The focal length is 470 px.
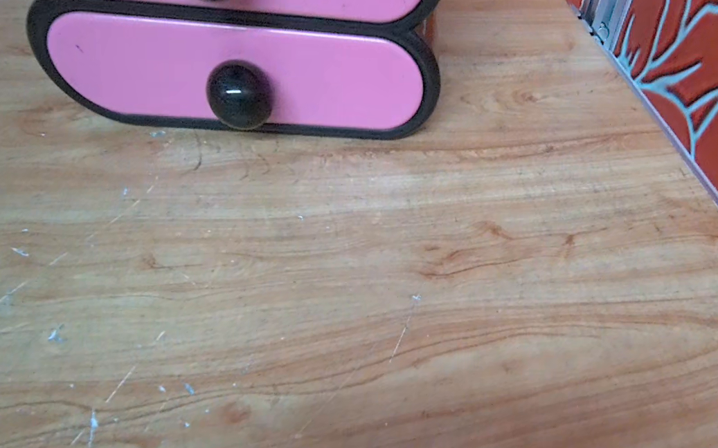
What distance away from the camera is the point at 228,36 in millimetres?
252

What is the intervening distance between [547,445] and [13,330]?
0.689 feet

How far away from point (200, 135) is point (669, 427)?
0.899 feet

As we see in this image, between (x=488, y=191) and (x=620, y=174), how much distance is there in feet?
0.293

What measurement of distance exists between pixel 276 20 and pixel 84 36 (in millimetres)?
92

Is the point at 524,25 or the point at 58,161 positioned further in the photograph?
the point at 524,25

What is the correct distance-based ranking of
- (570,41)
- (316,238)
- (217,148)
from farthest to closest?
(570,41) > (217,148) > (316,238)

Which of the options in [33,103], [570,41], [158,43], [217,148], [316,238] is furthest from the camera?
[570,41]

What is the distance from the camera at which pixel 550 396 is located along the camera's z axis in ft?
0.569

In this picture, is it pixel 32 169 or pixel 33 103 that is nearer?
pixel 32 169

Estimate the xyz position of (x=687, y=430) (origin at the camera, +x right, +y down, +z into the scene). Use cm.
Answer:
(13.3, 7.8, 15.9)

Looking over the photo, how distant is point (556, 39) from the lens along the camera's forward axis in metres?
0.385

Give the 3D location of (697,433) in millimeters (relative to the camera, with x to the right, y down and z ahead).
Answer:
(136, 79, 157)

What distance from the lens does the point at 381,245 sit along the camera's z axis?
0.759ft

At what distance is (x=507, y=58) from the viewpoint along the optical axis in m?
0.360

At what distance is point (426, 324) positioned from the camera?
200 millimetres

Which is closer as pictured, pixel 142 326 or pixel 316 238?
pixel 142 326

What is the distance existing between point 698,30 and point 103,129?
40.2 centimetres

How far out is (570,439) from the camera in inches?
6.36

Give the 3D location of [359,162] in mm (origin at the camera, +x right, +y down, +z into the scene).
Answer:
(3, -31, 273)

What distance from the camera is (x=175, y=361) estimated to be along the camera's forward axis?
0.198 meters

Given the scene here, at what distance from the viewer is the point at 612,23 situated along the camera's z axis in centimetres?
41.9

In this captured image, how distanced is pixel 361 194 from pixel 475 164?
70 millimetres
